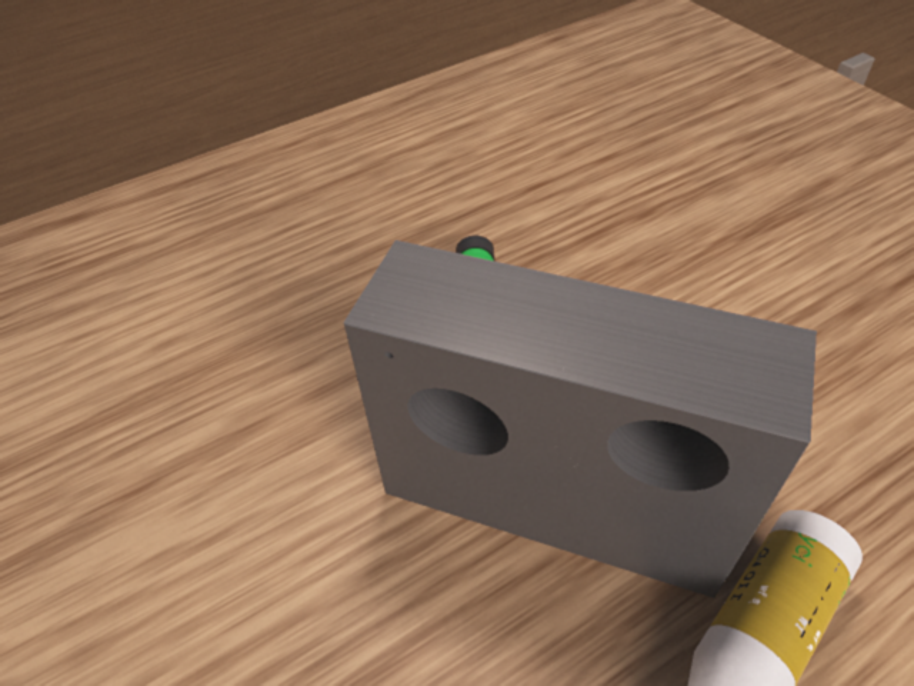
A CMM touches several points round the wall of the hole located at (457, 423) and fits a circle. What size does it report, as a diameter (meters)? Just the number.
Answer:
0.053
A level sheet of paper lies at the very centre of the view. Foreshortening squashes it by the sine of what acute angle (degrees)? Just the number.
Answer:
49
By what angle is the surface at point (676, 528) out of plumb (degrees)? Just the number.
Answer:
0
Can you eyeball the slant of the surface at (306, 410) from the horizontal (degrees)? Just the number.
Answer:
0
